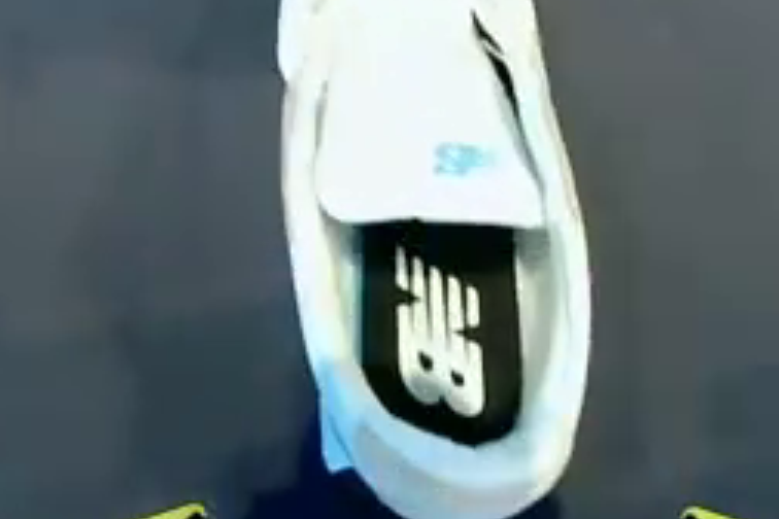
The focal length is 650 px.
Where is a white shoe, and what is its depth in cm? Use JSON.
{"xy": [434, 211], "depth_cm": 17.5}
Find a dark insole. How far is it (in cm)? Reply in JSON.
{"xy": [440, 282], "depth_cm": 23.0}
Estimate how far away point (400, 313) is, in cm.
22.7
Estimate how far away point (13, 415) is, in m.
0.246
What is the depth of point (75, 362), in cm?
25.3
